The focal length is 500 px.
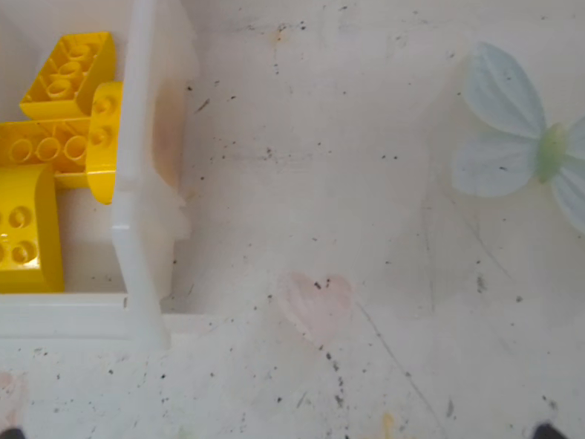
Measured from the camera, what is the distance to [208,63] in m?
0.291

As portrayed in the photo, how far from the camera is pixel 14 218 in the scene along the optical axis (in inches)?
9.37

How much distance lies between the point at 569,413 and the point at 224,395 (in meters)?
0.153

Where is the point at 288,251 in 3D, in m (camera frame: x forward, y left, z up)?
(0.259, 0.003, -0.015)

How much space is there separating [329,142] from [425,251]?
0.238 ft

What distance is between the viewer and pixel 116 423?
25.0 cm

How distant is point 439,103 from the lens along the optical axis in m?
0.268

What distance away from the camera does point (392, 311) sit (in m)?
0.246

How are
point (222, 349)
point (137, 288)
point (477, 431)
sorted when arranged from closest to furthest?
point (137, 288) → point (477, 431) → point (222, 349)

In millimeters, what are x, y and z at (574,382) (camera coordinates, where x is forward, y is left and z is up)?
(230, -123, -66)

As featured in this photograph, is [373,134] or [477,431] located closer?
[477,431]

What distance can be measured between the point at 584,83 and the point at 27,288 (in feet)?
0.988

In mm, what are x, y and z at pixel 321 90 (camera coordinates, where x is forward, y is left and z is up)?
(278, -15, 68)

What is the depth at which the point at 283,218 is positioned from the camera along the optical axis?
263mm

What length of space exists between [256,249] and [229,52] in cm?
11.4

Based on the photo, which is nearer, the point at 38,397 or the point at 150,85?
the point at 150,85

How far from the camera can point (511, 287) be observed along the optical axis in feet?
0.795

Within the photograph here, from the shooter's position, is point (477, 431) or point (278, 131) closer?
point (477, 431)

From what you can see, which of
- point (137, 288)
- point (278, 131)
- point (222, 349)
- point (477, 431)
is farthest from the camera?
point (278, 131)

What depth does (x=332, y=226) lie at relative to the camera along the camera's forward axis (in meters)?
0.259

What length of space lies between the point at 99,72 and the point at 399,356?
0.688ft

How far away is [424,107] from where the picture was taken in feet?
0.880

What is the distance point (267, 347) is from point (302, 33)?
0.544ft
